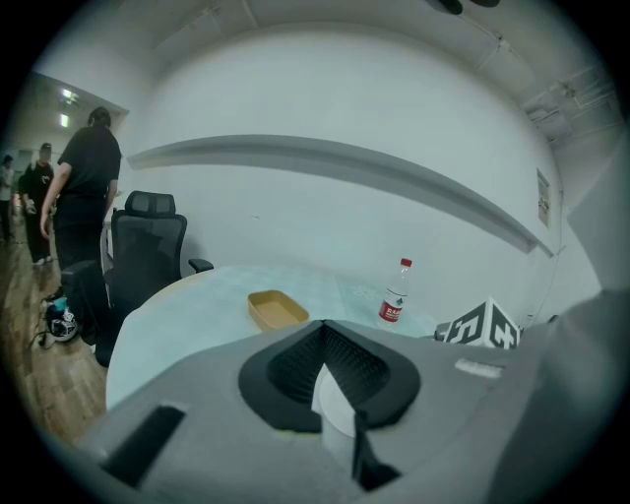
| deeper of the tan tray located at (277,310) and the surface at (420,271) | surface at (420,271) |
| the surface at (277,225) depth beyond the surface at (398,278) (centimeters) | 54 |
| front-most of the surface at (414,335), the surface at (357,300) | surface at (414,335) |
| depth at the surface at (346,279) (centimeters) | 85 |
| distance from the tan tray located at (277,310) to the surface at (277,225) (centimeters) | 65 |
